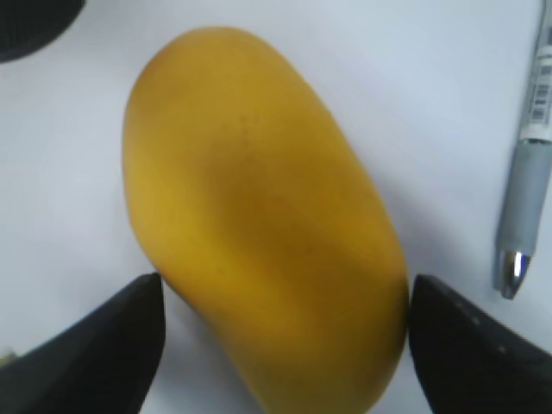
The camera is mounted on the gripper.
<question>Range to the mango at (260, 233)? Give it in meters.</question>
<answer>0.096 meters</answer>
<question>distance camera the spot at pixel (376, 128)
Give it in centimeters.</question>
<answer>15.0 centimeters</answer>
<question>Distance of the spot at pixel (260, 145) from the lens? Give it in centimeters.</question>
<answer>10.0 centimeters</answer>
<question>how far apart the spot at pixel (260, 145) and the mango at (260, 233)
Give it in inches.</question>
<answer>0.8 inches</answer>
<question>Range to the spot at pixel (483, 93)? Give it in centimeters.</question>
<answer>15.1 centimeters</answer>
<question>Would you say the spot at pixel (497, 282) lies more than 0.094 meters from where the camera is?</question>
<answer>Yes</answer>
